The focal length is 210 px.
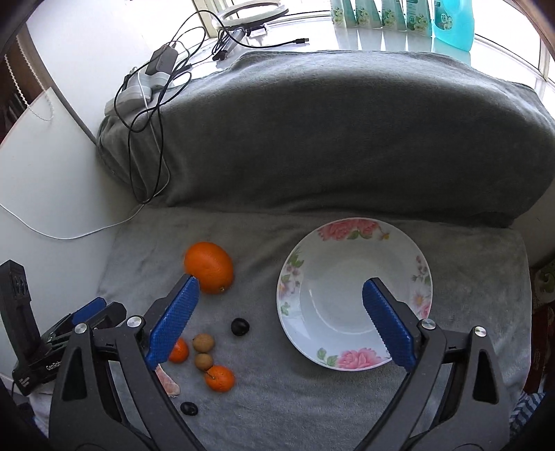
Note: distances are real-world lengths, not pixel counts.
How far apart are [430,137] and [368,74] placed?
91 mm

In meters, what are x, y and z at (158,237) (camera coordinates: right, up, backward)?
(-0.231, -0.034, -0.365)

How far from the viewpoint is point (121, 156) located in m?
0.327

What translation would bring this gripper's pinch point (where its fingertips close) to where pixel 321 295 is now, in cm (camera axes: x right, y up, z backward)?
(5.0, -5.4, -11.2)

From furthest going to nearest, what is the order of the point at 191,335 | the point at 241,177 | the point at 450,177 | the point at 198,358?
the point at 241,177 → the point at 191,335 → the point at 198,358 → the point at 450,177

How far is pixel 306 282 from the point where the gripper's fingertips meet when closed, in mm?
127

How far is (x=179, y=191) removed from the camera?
387 mm

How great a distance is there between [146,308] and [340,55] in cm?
45.8

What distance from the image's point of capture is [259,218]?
1.076 feet

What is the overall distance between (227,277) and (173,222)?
18.4 cm

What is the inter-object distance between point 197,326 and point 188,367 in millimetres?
67

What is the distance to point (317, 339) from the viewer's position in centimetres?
20.3

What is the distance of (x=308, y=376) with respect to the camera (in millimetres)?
195

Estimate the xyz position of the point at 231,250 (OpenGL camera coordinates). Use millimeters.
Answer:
(-71, -46, -311)

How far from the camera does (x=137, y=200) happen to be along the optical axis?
458mm

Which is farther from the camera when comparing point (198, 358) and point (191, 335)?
point (191, 335)

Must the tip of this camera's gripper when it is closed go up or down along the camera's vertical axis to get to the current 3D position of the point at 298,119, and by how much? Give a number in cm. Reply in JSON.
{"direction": "up", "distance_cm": 14.0}

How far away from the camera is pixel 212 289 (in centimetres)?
26.4

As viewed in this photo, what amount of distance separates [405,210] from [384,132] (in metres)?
0.131

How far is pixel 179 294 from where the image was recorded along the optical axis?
0.086 meters

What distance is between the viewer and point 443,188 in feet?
0.695

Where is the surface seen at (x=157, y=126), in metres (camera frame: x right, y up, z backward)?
(-0.175, 0.134, -0.253)

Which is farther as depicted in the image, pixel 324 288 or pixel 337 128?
pixel 324 288

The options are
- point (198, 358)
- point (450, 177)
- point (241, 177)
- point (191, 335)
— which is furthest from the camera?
point (241, 177)

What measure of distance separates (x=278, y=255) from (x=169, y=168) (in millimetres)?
249

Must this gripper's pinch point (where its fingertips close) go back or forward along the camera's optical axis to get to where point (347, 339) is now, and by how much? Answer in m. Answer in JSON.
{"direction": "forward", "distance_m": 0.072}

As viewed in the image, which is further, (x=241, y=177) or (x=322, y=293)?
(x=241, y=177)
